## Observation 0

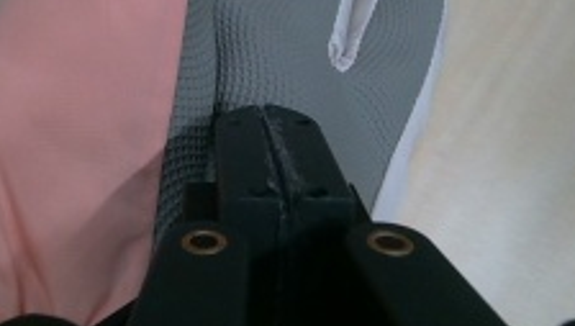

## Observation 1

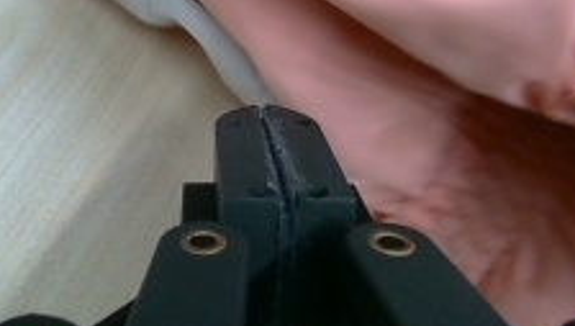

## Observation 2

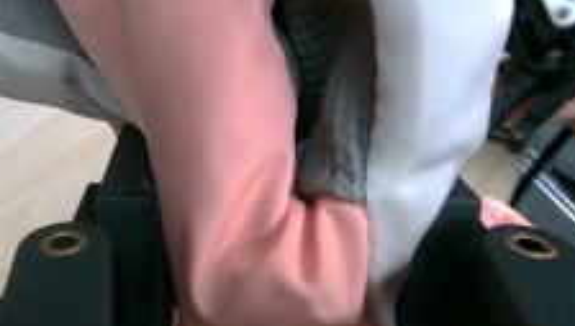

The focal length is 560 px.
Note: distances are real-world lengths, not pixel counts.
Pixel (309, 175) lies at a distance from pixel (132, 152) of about 2.9 cm.
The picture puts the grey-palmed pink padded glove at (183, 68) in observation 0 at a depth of 11.3 cm.
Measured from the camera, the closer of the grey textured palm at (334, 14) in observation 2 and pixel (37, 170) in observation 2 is the grey textured palm at (334, 14) in observation 2.
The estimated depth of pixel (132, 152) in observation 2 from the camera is 8.4 cm.
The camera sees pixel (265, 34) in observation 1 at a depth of 11.6 cm.
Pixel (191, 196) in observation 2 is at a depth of 7.0 cm.
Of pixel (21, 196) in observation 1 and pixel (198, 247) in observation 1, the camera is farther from pixel (21, 196) in observation 1.
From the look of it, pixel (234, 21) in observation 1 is 11.9 cm from the camera.
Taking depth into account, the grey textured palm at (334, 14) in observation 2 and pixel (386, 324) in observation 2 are 4.2 cm apart.
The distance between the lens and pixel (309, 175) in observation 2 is 7.4 cm.
